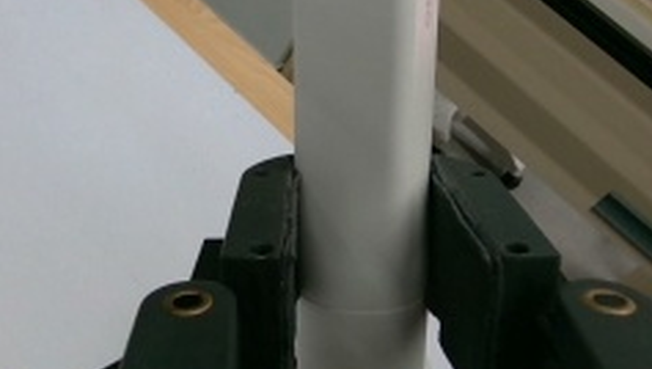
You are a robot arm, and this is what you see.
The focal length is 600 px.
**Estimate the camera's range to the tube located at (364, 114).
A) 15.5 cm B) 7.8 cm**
B

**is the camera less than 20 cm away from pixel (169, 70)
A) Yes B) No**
B

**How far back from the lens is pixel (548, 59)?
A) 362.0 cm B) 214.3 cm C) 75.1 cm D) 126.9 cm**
D

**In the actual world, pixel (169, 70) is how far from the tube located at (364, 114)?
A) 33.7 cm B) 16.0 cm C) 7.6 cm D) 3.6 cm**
A

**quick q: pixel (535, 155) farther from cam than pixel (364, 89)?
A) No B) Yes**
B

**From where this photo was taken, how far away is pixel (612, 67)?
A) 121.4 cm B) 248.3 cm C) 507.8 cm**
A

